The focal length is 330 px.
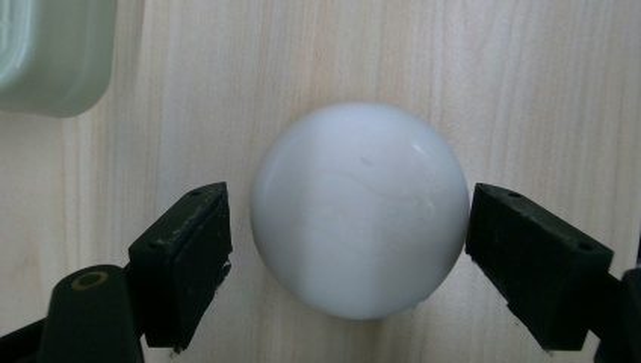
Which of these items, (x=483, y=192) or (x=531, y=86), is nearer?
(x=483, y=192)

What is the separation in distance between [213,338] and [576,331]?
0.394ft

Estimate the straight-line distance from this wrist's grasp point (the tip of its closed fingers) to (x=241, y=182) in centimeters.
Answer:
4.4

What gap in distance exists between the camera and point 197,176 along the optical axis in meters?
0.129

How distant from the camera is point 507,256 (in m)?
0.080

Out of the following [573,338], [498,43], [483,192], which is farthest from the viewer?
[498,43]

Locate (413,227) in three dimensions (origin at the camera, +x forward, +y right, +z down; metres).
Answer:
(0.091, 0.026, 0.013)

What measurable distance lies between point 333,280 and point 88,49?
0.116 meters

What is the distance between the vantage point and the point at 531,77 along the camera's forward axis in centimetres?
12.4

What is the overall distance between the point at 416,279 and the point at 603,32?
0.391 ft

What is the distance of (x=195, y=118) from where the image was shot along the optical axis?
12.8 centimetres

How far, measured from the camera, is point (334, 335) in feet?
0.429

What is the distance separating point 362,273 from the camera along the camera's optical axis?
0.092 meters

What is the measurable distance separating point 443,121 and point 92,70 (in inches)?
5.17

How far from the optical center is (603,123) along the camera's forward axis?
0.407 feet

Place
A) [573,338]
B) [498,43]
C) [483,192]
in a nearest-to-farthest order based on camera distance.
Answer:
[573,338] < [483,192] < [498,43]

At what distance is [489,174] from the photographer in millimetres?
127

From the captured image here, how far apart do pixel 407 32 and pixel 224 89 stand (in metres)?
0.073

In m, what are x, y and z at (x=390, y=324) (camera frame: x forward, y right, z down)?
(0.130, 0.028, 0.057)

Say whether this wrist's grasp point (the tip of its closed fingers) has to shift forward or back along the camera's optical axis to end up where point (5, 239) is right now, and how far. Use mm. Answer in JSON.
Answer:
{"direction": "forward", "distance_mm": 18}

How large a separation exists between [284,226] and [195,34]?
0.086 meters

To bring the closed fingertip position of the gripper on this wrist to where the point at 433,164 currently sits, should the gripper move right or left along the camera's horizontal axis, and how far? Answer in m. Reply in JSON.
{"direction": "right", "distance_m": 0.022}

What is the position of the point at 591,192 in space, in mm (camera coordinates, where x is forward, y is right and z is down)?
(126, 105, 4)

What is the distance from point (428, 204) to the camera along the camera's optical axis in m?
0.091

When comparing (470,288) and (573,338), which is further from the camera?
(470,288)

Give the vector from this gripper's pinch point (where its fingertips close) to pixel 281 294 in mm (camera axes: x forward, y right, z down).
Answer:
(17, -25, 37)
